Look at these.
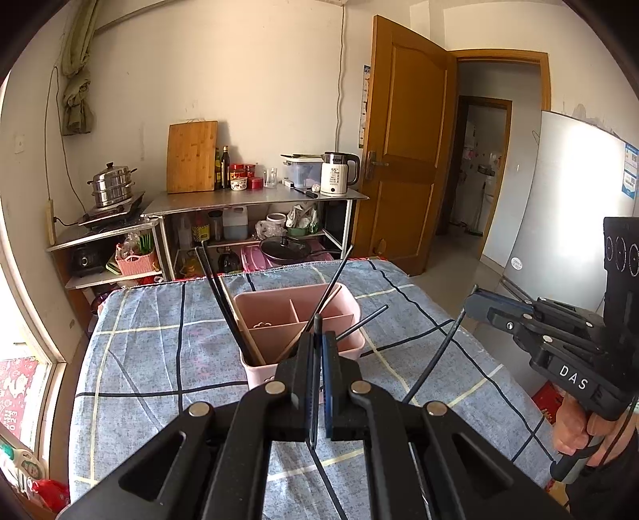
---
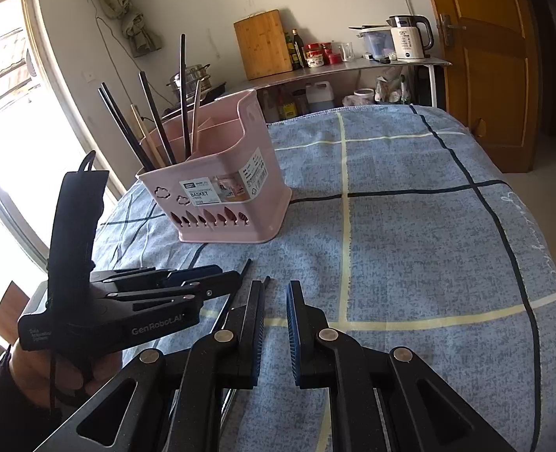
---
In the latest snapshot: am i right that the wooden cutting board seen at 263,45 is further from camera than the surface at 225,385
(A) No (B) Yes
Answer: B
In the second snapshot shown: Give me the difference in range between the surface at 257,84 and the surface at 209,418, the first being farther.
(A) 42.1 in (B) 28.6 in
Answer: A
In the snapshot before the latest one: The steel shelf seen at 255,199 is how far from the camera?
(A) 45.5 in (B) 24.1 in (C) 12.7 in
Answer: A
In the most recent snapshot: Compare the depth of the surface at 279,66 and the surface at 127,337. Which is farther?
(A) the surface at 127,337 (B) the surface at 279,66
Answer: B
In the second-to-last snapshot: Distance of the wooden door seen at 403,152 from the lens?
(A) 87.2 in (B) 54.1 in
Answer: B
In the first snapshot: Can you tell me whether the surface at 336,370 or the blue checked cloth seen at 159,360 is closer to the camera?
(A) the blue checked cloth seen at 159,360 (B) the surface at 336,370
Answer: B
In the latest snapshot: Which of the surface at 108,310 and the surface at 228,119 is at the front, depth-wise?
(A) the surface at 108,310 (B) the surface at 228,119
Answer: A
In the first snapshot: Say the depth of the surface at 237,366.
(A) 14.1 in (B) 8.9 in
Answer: A
